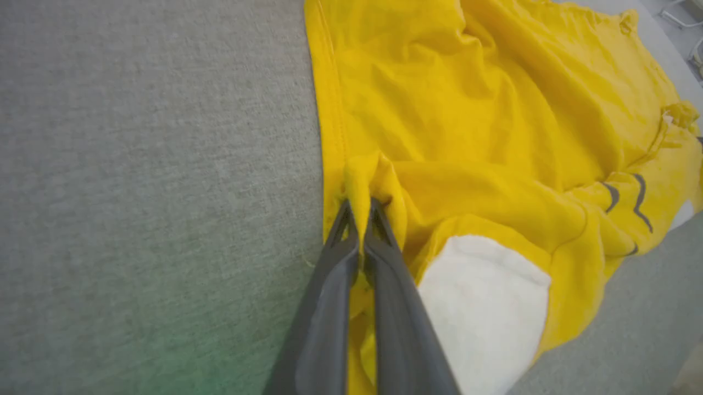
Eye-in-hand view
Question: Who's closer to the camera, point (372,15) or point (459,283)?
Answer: Point (459,283)

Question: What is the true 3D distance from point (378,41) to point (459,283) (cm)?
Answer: 11.5 centimetres

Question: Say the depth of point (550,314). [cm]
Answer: 10.5 centimetres

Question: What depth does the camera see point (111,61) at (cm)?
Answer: 9.8 centimetres

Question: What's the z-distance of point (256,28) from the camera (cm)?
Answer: 12.3 centimetres

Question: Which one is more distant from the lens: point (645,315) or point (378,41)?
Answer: Point (645,315)

